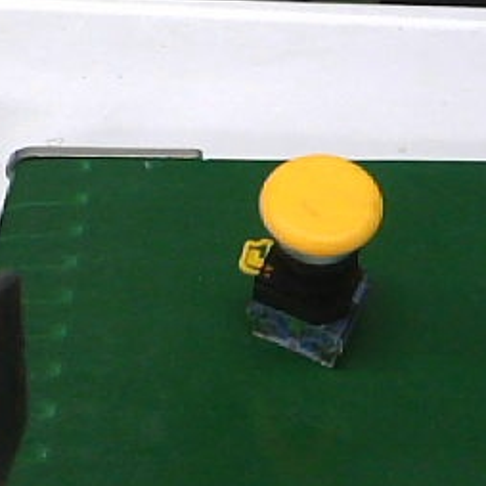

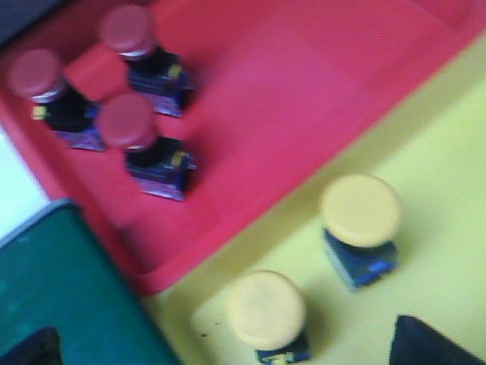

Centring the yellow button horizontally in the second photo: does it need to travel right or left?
left
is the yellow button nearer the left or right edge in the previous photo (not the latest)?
right
